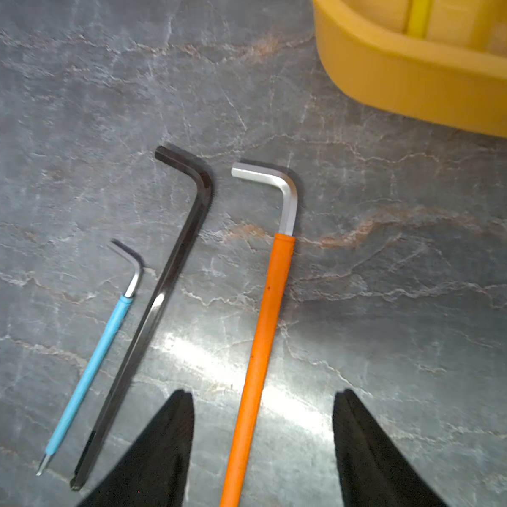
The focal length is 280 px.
In this wrist-cam shot, is the thin blue key at <98, 359> on the left or the right side of the fingers? left
am I lined up on the orange-sleeved hex key at <265, 315> to within 3 cm
Return a boolean. true
How far ahead of your fingertips is the black L-shaped key at <159, 299>, counting only the way the gripper faces? 7.5 cm
If the gripper were to line up with the black L-shaped key at <159, 299>, would it shift left or right? left
Is the gripper going to be short of the thin blue key at <98, 359> even after moving 10 cm in the direction it points? Return a boolean. false
tcp to the orange-sleeved hex key at <265, 315> along the approach axis, how far 6.1 cm
